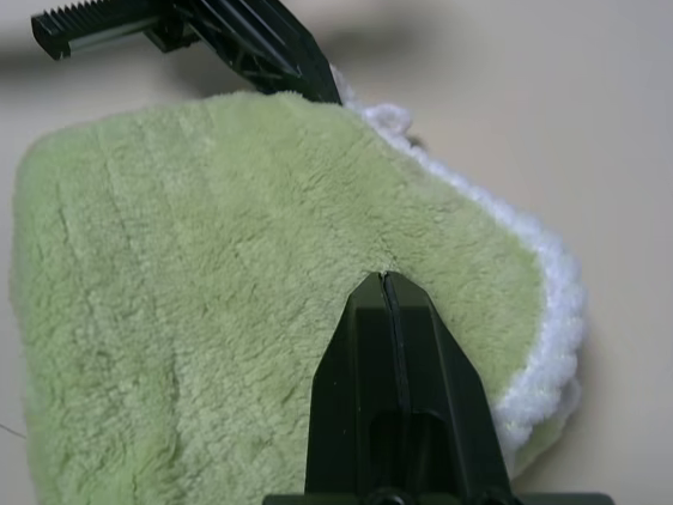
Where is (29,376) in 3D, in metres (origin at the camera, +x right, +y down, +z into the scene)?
(-0.094, 0.038, 0.144)

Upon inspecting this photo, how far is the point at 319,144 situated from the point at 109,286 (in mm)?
102

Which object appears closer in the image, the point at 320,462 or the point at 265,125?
the point at 320,462

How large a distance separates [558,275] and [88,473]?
164 mm

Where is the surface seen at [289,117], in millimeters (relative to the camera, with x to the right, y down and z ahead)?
(-21, -61, 214)

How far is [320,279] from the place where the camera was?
6.99 inches

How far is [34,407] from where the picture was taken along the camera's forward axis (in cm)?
13.8

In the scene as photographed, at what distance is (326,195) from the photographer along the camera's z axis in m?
0.196

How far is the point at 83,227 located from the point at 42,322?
3.6 cm

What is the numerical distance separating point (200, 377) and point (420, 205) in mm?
105

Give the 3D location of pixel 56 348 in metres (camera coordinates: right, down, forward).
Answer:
(-0.088, 0.030, 0.148)

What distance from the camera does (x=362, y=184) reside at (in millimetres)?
197

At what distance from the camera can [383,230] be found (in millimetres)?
187

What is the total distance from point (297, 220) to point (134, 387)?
0.277ft

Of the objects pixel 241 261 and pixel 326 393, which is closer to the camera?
pixel 326 393

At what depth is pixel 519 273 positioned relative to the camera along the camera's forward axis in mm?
172

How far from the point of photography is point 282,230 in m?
0.189

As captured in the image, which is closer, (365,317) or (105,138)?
(365,317)

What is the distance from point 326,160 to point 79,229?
99mm

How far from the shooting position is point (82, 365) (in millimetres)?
147

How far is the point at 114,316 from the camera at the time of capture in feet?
0.516
